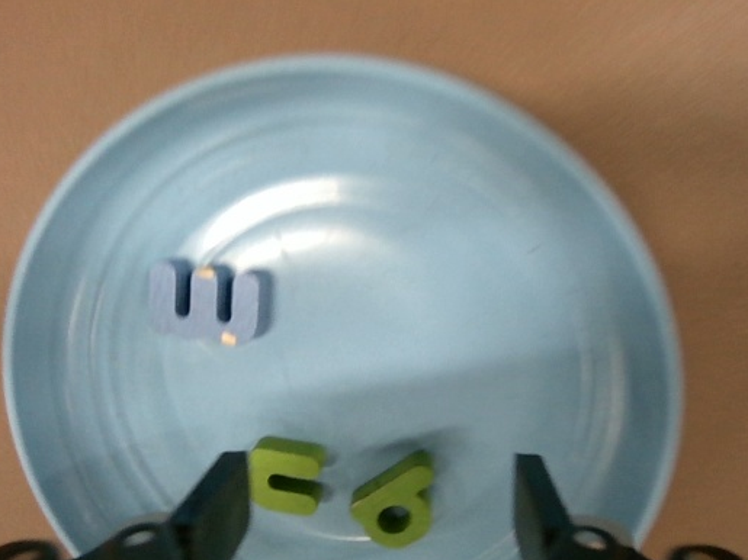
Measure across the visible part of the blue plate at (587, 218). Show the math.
True size: about 19.3 cm
Opposite edges: (5, 340), (676, 340)
Apparent size = 676 - 5 = 671 px
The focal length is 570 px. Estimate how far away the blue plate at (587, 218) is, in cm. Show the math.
Distance from the camera = focal length * true size / apparent size = 570 * 19.3 / 671 = 16.4 cm
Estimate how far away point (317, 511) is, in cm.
19.7
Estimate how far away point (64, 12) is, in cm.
17.2
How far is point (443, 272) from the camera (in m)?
0.18
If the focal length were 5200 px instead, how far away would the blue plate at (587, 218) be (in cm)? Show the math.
Distance from the camera = focal length * true size / apparent size = 5200 * 19.3 / 671 = 149.6 cm
